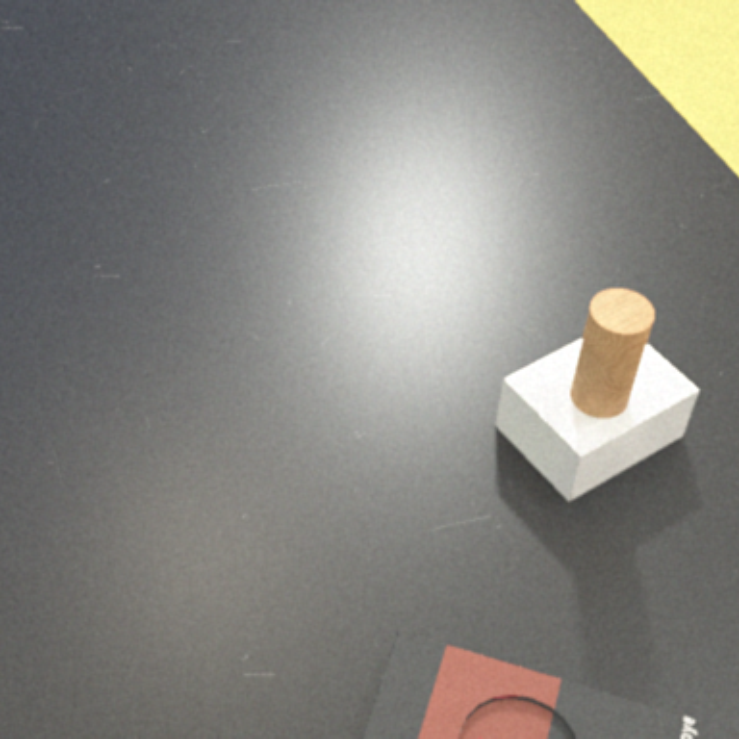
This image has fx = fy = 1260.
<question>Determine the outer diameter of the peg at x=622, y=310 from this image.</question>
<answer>0.03 m</answer>
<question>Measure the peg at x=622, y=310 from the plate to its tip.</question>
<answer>0.06 m</answer>
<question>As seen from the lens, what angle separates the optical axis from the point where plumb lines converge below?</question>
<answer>42 deg</answer>
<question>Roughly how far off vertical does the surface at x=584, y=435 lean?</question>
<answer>90 deg</answer>
